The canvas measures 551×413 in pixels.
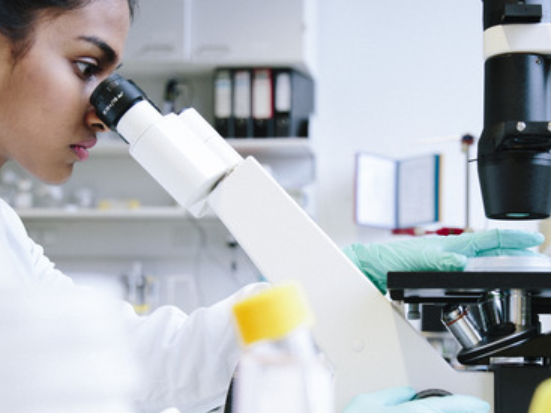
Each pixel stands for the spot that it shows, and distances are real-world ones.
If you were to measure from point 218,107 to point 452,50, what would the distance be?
1.12m

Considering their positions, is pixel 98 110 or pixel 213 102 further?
pixel 213 102

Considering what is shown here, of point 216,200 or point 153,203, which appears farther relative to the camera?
point 153,203

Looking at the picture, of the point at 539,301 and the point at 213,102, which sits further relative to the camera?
the point at 213,102

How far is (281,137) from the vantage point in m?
4.23

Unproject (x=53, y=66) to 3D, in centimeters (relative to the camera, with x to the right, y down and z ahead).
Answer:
(-30, -19, 130)

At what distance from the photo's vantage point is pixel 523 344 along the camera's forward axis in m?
1.16

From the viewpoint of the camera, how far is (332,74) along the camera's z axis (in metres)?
4.58

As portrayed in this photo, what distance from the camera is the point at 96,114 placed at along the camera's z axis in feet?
4.35

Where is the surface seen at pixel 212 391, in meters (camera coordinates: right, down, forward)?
(-0.10, 0.30, 1.55)

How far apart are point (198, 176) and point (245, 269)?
10.7ft

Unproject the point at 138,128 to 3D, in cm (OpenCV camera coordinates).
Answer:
(-17, -10, 120)

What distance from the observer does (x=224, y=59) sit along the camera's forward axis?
424cm

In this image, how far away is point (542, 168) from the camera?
1.13 metres

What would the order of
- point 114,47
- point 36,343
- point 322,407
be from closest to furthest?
point 36,343 → point 322,407 → point 114,47

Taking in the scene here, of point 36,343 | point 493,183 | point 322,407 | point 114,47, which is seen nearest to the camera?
point 36,343

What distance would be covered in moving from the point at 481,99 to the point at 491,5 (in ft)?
0.43

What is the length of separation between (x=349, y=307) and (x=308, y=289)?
0.18 feet

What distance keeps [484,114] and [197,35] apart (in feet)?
10.6

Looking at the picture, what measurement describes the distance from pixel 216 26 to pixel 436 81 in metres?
1.04

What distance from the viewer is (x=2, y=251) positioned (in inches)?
54.5

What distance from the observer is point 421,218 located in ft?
13.4

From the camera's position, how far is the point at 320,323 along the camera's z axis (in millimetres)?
1168
